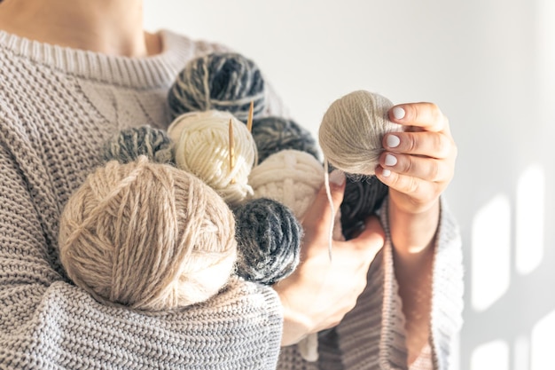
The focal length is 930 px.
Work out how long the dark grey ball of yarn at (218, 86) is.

8.9 centimeters.

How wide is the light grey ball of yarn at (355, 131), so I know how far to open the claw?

6.3 centimeters.

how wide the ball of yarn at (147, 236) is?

13.6 centimeters.

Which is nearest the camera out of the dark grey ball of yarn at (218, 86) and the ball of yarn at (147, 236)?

The ball of yarn.

